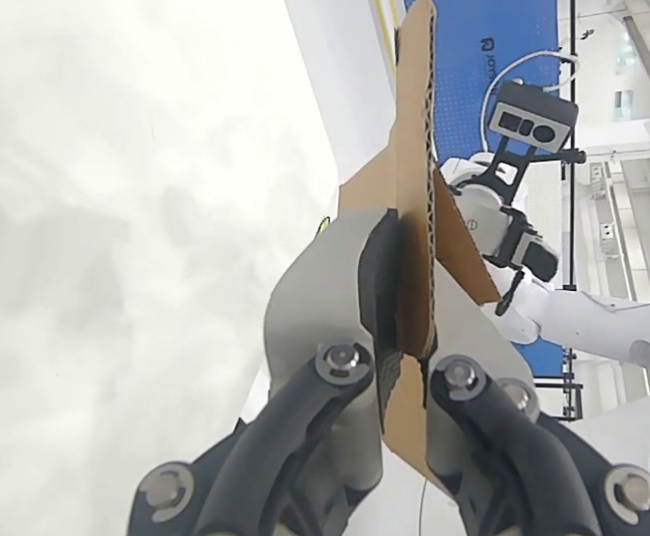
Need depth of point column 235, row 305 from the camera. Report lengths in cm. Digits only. 57.2
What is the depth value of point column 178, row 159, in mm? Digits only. 485
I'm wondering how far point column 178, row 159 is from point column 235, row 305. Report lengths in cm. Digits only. 17.6
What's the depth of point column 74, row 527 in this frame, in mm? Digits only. 378
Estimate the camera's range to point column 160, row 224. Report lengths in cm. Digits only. 46.3
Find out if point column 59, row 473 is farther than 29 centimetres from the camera yes
